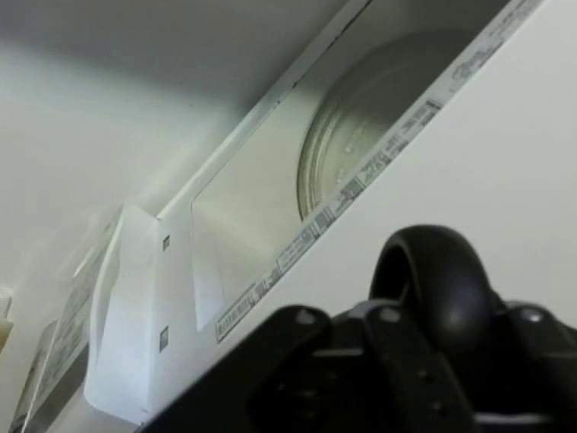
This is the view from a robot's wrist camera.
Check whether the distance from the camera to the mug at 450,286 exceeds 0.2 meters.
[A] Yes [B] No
B
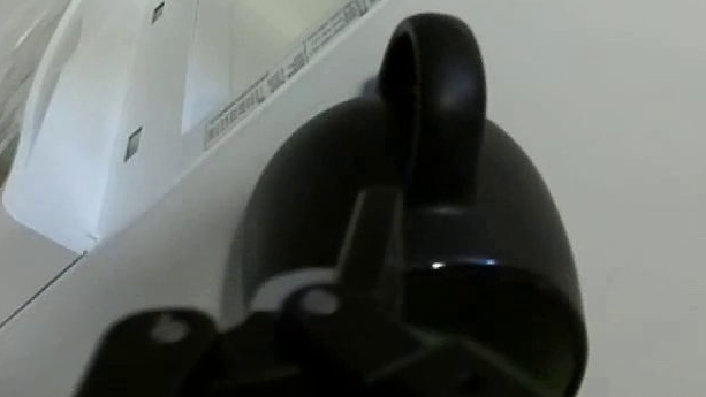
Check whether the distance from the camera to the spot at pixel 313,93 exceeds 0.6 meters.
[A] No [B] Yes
A
